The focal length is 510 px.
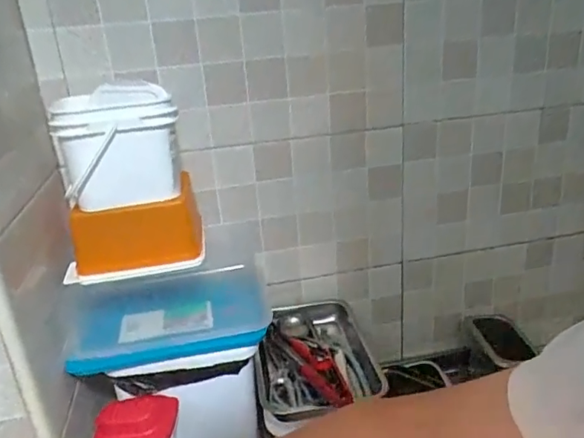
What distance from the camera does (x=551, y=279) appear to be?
3.636 ft

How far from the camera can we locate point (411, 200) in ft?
3.38

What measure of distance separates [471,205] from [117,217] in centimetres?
71.0

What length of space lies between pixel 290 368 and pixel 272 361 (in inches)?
1.46

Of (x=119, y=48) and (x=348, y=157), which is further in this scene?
(x=348, y=157)

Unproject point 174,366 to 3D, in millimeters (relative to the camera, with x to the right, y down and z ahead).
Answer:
(-181, 228, 788)

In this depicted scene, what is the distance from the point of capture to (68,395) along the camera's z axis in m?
0.77

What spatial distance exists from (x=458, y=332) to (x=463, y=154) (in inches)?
16.55

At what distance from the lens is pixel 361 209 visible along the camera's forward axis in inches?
41.36

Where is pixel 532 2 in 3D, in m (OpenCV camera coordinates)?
(0.432, -0.389, 0.915)

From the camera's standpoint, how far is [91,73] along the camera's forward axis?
84.0cm

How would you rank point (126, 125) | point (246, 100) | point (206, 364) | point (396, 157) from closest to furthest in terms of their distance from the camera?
point (126, 125)
point (206, 364)
point (246, 100)
point (396, 157)

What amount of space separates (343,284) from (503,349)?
425 mm

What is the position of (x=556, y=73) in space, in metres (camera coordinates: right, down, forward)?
(0.511, -0.281, 0.985)

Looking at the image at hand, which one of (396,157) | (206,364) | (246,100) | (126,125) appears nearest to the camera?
(126,125)

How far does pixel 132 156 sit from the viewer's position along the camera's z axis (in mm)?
737

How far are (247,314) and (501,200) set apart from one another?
2.026 feet

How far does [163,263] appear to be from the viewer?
0.78 m

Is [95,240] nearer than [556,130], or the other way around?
[95,240]

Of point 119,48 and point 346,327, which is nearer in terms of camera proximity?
point 119,48

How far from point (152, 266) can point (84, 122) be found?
23.3 centimetres

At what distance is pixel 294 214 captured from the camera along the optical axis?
101.9 centimetres

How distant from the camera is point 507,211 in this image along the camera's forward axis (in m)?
1.11
